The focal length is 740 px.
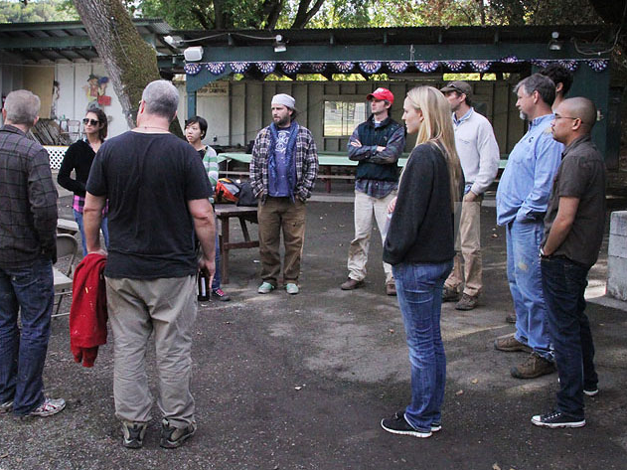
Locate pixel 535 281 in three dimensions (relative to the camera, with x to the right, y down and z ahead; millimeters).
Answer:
(1448, 306, 4910)

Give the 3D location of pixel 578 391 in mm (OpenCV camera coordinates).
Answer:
(1439, 853, 4084)

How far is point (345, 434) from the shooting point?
4.05m

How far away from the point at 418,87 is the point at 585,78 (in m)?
11.6

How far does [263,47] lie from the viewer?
16202mm

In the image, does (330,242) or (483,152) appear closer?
(483,152)

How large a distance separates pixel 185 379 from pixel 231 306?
9.57ft

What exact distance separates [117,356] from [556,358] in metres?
2.38

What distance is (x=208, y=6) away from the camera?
22.7m

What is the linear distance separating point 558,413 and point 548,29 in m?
11.7

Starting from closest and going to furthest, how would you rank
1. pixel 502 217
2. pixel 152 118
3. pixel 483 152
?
pixel 152 118
pixel 502 217
pixel 483 152

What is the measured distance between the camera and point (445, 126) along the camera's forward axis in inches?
153

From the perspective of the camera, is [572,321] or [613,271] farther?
[613,271]

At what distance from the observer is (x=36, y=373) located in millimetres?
4182

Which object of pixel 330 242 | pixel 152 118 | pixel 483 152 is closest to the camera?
pixel 152 118

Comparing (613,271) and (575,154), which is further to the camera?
(613,271)

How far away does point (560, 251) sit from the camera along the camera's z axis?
406 cm

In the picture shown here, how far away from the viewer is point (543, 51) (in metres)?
14.8

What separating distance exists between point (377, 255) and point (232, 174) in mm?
9733

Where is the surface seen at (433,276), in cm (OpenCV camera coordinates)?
(61, 21, 379)

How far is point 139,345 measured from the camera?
3.81m

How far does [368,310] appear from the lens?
668cm

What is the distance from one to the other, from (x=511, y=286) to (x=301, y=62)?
11.7 m
